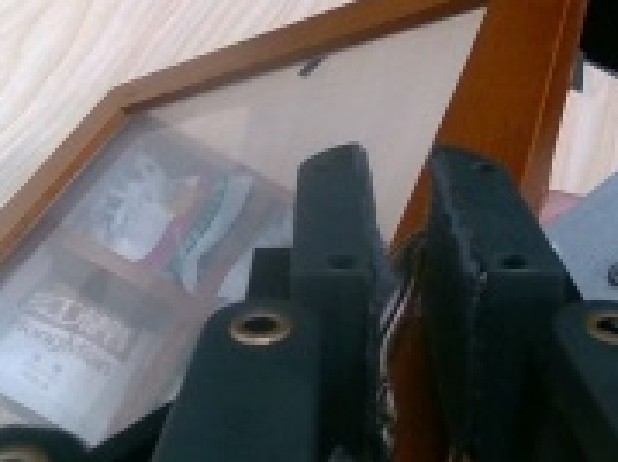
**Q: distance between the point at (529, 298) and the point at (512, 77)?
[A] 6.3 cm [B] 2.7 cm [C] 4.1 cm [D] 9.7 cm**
D

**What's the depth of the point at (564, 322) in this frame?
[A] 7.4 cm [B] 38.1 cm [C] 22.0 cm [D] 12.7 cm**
A

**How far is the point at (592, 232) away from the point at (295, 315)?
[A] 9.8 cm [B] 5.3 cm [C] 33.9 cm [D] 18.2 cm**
A

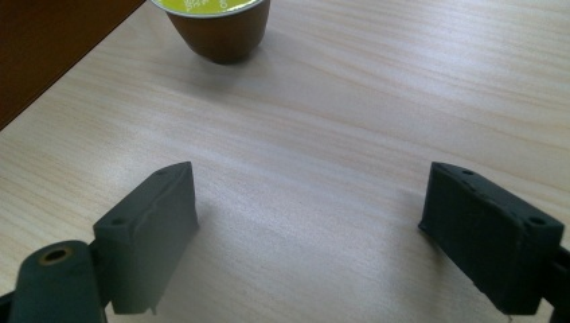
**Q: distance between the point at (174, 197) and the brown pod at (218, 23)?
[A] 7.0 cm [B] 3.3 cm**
A

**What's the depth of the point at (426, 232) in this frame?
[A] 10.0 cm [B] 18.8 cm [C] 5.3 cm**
A

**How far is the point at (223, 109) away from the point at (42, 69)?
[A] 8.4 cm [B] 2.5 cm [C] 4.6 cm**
A

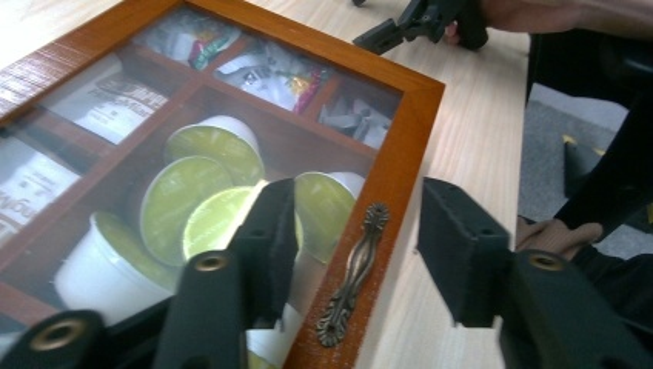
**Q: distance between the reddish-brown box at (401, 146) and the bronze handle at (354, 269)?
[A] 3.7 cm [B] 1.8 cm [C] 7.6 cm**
C

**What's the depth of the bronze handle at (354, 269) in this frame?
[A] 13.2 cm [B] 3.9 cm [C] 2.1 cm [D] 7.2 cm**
A

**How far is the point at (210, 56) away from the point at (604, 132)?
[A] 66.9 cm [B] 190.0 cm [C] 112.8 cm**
B

